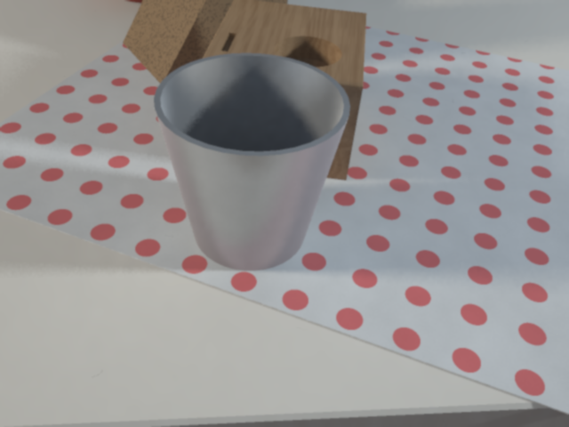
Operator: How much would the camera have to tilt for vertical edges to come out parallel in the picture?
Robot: Roughly 42°.
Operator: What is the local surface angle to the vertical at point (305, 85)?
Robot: Roughly 10°.
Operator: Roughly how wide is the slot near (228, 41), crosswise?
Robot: Roughly 0.5 cm.
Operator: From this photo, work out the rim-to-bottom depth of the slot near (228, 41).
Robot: Roughly 0.5 cm.
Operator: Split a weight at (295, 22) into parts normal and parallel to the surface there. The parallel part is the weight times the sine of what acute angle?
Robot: Roughly 0°.
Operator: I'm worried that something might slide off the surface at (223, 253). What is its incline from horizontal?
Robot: Roughly 81°.
